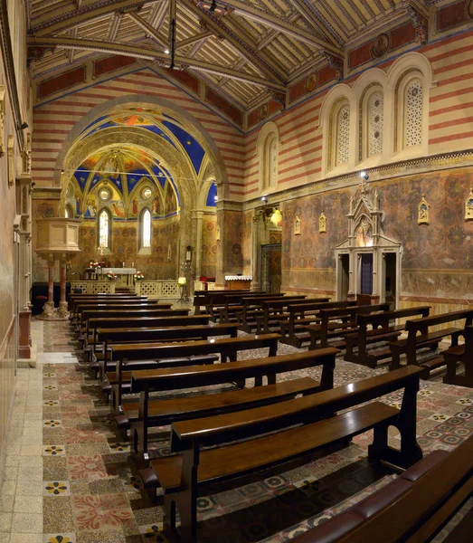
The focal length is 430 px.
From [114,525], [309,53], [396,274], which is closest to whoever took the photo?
[114,525]

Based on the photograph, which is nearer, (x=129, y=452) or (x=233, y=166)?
(x=129, y=452)

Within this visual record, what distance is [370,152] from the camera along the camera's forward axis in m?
13.2

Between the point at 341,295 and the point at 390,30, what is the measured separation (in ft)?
25.5

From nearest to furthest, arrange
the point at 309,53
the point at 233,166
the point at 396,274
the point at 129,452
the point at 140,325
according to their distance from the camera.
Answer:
the point at 129,452
the point at 140,325
the point at 396,274
the point at 309,53
the point at 233,166

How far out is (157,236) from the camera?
3203cm

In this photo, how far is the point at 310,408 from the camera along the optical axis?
9.39 ft

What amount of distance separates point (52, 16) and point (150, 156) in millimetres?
14587

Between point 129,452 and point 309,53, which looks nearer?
point 129,452

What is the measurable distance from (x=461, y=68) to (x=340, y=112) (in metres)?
4.51

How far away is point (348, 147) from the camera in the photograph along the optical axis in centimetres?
1403

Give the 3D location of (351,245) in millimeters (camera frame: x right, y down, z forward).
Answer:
(3514, -789, 13289)

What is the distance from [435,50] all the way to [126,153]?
2271cm

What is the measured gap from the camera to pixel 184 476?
251 cm

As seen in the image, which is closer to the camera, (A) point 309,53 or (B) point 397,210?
(B) point 397,210

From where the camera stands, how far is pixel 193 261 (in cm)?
2445

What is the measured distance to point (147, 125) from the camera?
77.4 ft

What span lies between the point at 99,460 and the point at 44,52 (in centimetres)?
1350

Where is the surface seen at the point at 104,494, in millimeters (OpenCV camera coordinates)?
(-968, 1635, 3186)

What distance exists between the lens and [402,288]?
11.5 m

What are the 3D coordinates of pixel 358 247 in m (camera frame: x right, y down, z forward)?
(3.66, -0.72, 13.02)

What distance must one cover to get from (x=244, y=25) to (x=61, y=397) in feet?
45.8

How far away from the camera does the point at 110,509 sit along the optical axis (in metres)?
2.99
